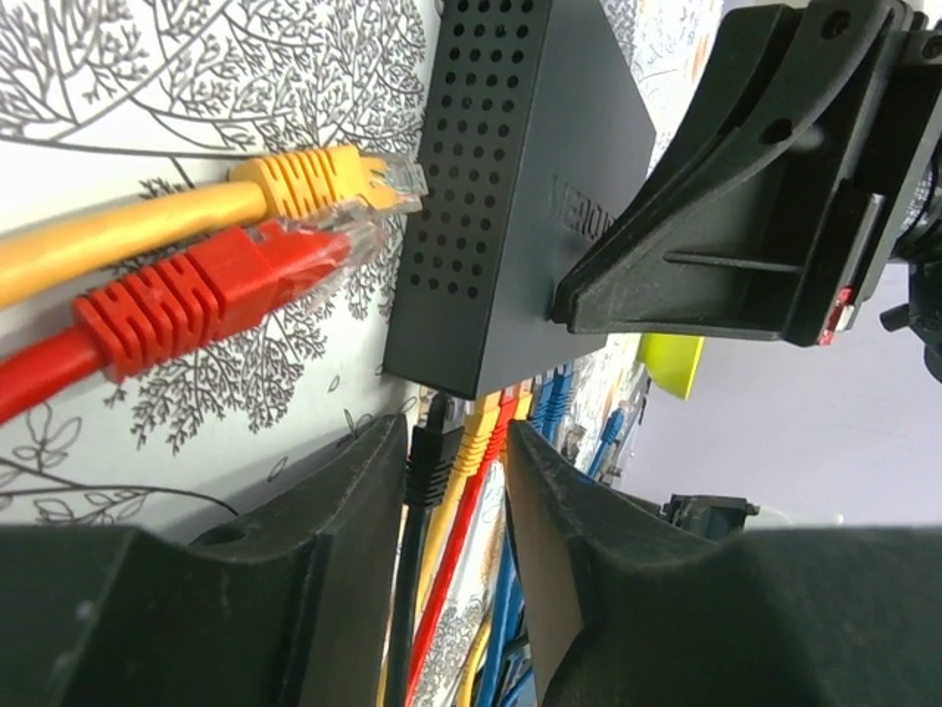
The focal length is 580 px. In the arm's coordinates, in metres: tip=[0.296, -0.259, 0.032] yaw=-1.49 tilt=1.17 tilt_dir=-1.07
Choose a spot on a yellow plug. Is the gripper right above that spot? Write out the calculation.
Yellow plug: pixel (292, 184)
Going straight down, the gripper lands at: (453, 428)
Gap right in the image ≈ -0.044 m
Gap up in the image ≈ 0.069 m
Image right, in the arm's axes = (cos(yaw), sin(yaw)) = (cos(-1.49), sin(-1.49)) = (0.081, -0.997)
Image up, in the arm's axes = (-sin(yaw), cos(yaw)) = (0.997, 0.081)
Move = gap right · image right + gap up · image up = -0.044 · (0.081, -0.997) + 0.069 · (0.997, 0.081) = (0.065, 0.049) m
Target = tip + move = (0.296, -0.259) + (0.065, 0.049) = (0.361, -0.210) m
Length of the move = √(0.065² + 0.049²) = 0.081 m
Lined up (within 0.02 m)? 0.081 ≥ 0.02, so no
